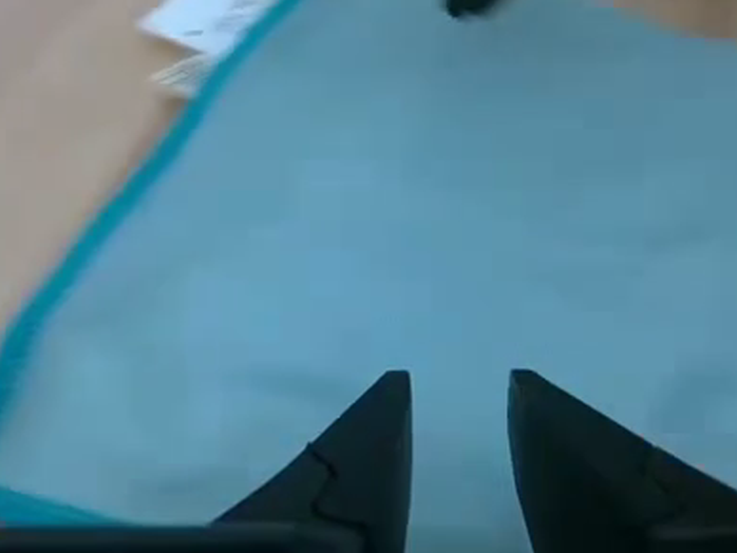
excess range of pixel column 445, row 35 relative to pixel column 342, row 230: 2.1 inches
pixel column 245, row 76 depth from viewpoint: 8.2 inches
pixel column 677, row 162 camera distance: 7.8 inches
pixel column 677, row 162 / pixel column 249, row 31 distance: 6.1 inches
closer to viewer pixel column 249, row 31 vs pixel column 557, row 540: Pixel column 557, row 540
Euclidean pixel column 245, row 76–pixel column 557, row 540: 7.0 inches
